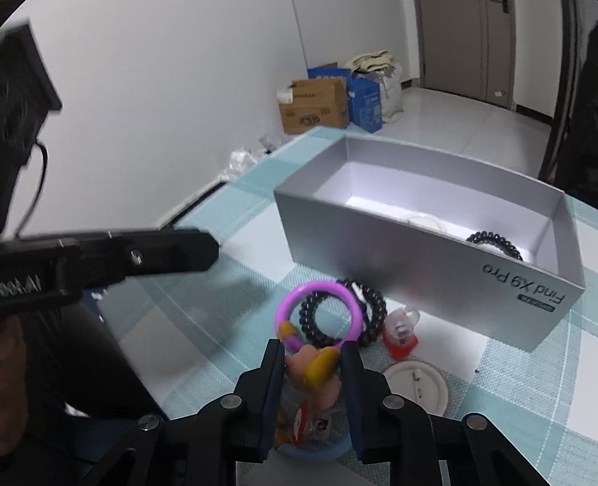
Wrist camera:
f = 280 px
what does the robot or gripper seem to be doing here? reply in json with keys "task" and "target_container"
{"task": "sorting small items such as bracelets and trinkets, likely into a box", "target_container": "open box"}
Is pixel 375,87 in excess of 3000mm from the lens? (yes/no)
No
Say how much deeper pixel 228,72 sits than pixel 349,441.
Roughly 816mm
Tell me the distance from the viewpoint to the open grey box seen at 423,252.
Roughly 127mm
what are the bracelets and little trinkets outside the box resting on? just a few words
a table with a checked cloth
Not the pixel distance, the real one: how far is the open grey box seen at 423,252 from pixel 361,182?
Roughly 124mm
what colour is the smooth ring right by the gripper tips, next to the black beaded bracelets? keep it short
purple
